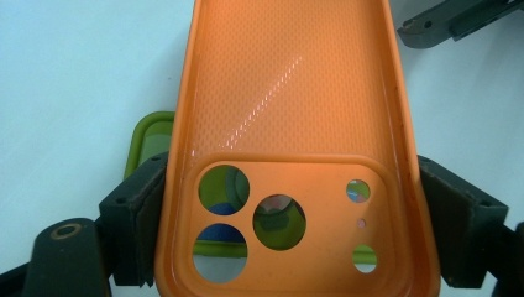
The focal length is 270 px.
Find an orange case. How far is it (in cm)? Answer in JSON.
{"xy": [293, 111], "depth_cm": 8.7}
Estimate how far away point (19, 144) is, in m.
0.16
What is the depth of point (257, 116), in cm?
8.6
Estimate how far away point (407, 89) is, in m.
0.17
